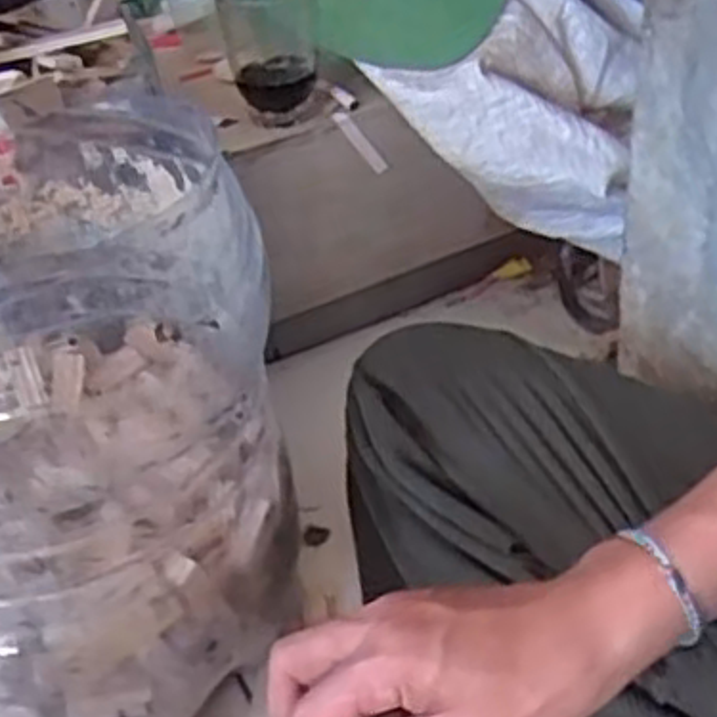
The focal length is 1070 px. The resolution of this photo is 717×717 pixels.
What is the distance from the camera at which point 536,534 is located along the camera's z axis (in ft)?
1.819

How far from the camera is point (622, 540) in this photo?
442 millimetres

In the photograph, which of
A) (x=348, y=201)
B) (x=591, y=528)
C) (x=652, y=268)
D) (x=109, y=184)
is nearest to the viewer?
(x=591, y=528)

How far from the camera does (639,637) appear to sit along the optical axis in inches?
16.35

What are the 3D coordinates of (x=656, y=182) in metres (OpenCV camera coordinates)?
(0.189, -0.112, 0.679)

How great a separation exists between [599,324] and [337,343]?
21.0 centimetres

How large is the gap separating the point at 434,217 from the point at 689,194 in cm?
23.1

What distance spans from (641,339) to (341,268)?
22.8 centimetres

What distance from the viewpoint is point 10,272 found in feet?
2.094

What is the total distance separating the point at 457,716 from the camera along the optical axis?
414 millimetres

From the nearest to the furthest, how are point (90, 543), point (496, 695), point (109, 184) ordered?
point (496, 695) → point (90, 543) → point (109, 184)

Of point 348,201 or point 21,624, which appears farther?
point 348,201

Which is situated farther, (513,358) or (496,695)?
(513,358)

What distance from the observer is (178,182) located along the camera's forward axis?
60.6cm

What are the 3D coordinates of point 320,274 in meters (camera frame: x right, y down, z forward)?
(-0.030, -0.065, 0.816)

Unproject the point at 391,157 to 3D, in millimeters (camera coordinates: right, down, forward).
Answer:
(24, -151, 793)

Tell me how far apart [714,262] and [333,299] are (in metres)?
0.297

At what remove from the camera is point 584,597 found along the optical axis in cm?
42.5

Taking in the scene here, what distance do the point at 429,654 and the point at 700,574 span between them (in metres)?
0.107

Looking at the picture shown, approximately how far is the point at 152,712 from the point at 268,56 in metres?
0.449

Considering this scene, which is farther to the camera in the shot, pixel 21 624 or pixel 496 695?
pixel 21 624

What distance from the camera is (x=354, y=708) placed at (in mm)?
418

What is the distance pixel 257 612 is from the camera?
56.5 centimetres
